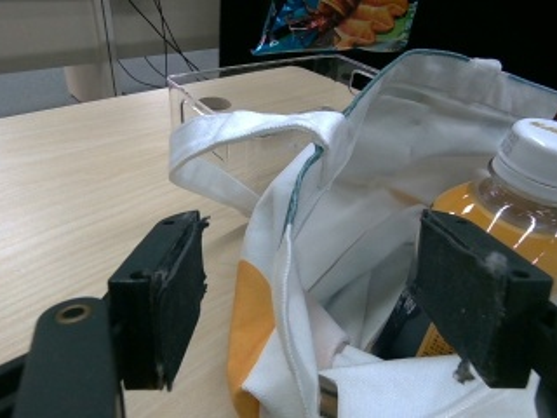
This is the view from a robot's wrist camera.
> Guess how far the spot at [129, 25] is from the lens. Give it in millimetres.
The camera is 1555 mm from the spot at [129, 25].
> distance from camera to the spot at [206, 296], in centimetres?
About 26.6 cm.
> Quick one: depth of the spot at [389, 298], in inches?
It's about 10.9 in away.
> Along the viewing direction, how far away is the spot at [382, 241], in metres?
Roughly 0.306 m.
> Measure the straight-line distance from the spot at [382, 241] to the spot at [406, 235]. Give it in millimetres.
The distance is about 26 mm.
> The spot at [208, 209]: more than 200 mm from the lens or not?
yep
